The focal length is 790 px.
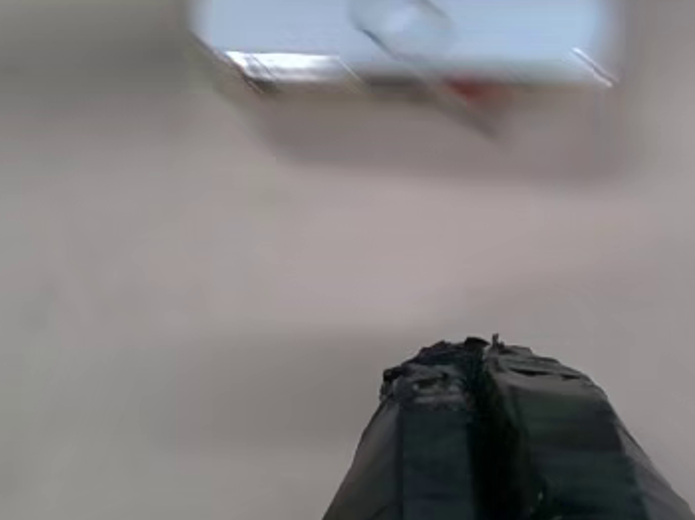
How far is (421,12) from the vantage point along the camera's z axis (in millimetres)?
114

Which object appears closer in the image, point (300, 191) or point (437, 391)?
point (437, 391)

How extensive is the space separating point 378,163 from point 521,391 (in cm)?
5.3

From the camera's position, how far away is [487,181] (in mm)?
117

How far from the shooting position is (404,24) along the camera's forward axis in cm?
11.4

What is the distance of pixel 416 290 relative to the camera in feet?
0.357

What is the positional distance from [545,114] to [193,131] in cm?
5.4

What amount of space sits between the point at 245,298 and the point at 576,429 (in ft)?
0.182

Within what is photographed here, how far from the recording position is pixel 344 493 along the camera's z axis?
0.067 meters

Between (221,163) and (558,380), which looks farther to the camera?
(221,163)

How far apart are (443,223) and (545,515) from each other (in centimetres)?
6.0

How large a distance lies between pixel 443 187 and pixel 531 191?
1.3 cm

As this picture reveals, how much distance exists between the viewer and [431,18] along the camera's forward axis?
0.374ft

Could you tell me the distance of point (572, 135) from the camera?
0.119 metres

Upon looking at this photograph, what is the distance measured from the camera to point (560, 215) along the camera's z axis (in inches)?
4.47

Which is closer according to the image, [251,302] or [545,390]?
[545,390]

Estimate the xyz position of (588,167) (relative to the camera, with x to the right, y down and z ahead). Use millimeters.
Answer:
(36, -14, 117)

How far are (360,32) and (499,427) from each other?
0.213ft

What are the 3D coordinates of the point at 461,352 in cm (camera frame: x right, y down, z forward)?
(1.4, 1.1, 9.3)

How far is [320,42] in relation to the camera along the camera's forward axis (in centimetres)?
11.3

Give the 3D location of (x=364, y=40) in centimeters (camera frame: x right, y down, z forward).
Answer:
(0.3, -3.1, 11.3)
